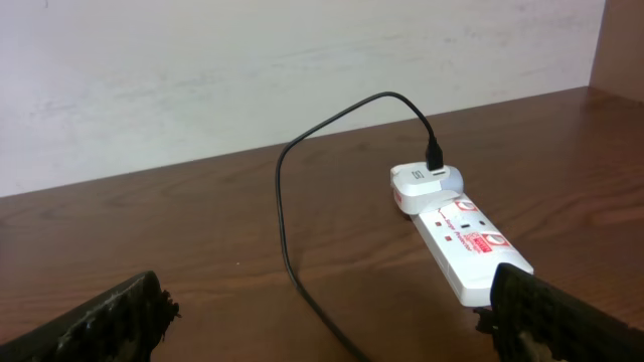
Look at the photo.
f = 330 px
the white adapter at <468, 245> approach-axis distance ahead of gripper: 17.4 cm
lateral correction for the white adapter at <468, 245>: 13.5 cm right
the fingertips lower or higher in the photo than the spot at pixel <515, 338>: higher
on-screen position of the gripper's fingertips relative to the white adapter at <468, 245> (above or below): below
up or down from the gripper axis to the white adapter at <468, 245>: down
